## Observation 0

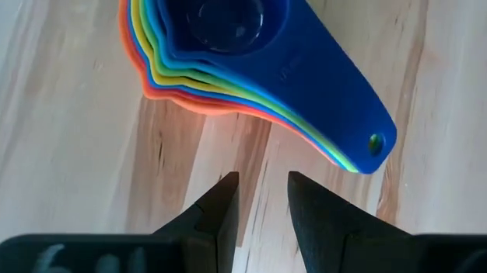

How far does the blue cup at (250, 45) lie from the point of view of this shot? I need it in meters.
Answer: 0.104
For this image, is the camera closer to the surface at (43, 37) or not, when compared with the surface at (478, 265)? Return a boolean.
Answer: false
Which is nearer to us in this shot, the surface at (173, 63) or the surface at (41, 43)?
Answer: surface at (173, 63)
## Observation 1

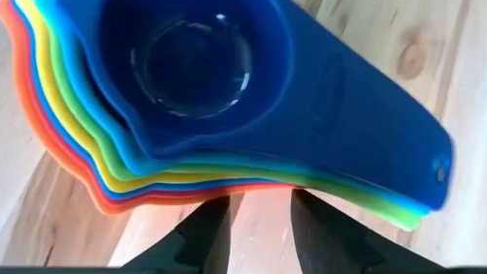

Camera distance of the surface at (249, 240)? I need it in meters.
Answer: 0.148
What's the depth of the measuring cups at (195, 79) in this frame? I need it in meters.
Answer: 0.118
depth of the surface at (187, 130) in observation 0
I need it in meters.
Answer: 0.167
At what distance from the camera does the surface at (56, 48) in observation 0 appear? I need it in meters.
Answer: 0.162
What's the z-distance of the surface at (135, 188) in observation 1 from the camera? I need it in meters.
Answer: 0.085
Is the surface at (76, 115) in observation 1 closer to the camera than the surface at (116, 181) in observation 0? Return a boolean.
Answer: true
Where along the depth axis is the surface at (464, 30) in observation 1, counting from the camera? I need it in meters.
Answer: 0.209
